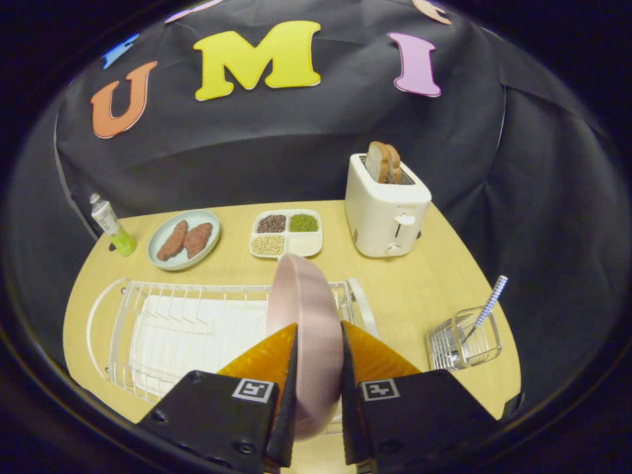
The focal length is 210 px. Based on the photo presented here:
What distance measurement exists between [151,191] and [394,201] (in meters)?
0.760

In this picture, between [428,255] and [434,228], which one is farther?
[434,228]

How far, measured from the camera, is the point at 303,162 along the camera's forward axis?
60.7cm

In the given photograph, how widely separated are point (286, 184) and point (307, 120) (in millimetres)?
245

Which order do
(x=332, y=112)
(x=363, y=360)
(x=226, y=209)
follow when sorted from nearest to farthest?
1. (x=363, y=360)
2. (x=332, y=112)
3. (x=226, y=209)

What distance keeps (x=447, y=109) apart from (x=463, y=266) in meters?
0.596

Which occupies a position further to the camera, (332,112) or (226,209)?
(226,209)

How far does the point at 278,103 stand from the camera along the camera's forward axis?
18.06 inches

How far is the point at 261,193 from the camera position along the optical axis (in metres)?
0.663

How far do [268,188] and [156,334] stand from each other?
1.865 ft

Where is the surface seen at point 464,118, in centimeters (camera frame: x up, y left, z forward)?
(49.8, -52.7, 49.1)

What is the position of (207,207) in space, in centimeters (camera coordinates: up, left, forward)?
(11.8, 37.6, 66.4)

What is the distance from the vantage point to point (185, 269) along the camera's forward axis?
1.368ft

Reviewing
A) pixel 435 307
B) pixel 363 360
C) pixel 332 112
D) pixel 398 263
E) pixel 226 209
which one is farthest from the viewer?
pixel 226 209

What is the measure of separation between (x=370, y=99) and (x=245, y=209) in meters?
0.529

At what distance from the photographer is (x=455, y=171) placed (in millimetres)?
668

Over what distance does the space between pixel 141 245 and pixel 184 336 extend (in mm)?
387

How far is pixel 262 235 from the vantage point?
0.497 meters

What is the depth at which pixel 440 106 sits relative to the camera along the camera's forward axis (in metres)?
0.476

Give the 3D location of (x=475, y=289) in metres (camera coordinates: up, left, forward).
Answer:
(-0.135, -0.364, 0.368)

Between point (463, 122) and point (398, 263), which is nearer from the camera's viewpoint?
point (398, 263)

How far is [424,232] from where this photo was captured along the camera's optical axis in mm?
514

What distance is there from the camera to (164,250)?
1.440ft
